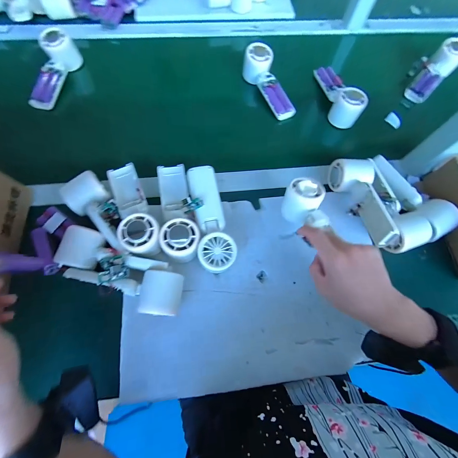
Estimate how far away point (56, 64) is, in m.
0.45
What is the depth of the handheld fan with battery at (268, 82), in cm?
49.7
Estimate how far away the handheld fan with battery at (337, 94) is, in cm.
48.8
